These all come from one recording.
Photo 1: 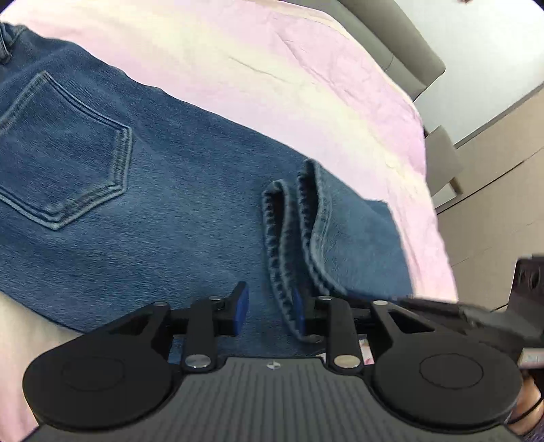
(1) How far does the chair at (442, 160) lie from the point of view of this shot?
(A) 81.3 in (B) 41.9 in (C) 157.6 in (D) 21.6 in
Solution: (B) 41.9 in
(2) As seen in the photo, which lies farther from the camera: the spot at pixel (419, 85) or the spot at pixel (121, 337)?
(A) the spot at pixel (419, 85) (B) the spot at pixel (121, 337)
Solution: (A) the spot at pixel (419, 85)
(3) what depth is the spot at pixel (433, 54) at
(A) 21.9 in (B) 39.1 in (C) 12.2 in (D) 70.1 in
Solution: (B) 39.1 in
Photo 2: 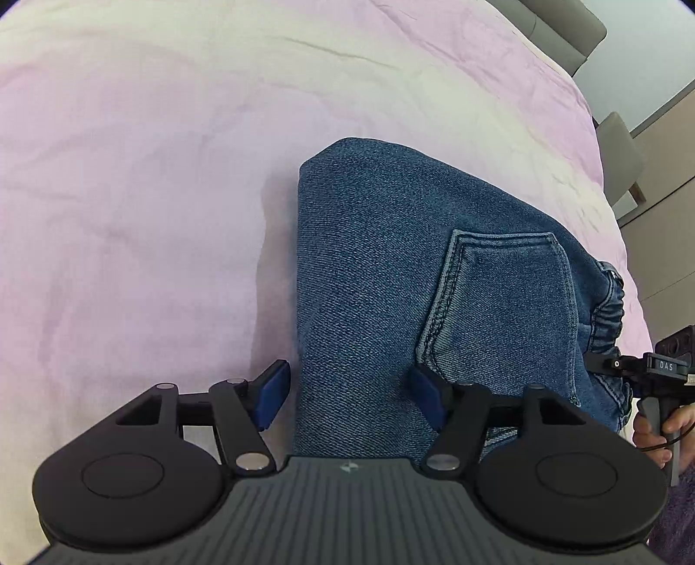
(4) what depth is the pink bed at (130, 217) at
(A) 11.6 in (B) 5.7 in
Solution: (B) 5.7 in
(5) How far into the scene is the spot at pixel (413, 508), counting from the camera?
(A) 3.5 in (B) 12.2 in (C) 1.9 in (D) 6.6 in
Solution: (C) 1.9 in
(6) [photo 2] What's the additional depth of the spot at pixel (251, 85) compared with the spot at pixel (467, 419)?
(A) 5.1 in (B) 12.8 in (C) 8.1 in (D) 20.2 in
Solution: (A) 5.1 in
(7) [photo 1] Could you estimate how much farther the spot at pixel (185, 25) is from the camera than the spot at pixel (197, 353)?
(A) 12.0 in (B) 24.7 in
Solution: (A) 12.0 in
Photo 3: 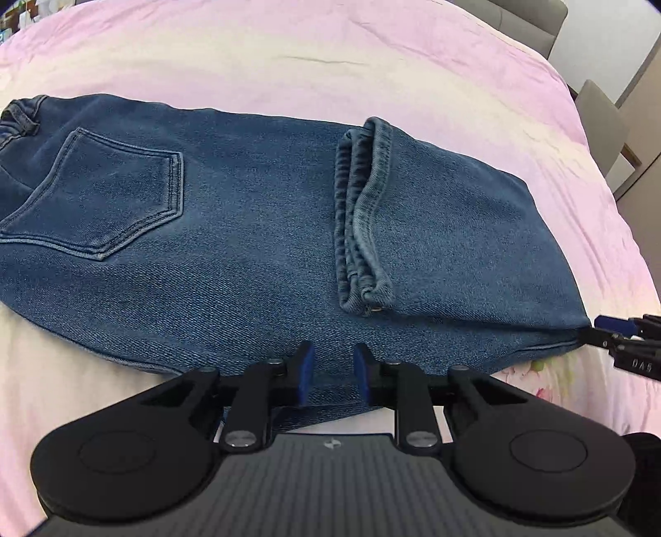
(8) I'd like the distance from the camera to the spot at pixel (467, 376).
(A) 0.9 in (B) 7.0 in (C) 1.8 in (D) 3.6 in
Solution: (D) 3.6 in
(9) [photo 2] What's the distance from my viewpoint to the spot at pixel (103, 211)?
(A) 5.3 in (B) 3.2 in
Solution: (A) 5.3 in
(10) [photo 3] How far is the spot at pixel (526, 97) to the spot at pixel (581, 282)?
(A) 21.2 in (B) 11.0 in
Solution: (A) 21.2 in
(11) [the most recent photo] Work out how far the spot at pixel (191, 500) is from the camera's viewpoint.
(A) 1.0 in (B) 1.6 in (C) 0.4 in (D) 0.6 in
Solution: (B) 1.6 in
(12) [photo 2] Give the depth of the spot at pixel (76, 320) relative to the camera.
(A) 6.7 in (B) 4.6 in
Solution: (B) 4.6 in
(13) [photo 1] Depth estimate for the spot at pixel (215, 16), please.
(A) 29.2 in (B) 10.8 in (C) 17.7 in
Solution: (C) 17.7 in
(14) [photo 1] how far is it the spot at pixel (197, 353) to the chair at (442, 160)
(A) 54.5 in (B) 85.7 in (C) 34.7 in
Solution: (A) 54.5 in
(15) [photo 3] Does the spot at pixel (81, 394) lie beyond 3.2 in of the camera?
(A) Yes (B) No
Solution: (A) Yes
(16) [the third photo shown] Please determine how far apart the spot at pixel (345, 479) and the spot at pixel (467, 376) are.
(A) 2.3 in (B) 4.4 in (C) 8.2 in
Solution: (A) 2.3 in
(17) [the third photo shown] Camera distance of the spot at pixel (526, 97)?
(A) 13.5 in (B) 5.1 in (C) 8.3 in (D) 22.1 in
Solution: (D) 22.1 in
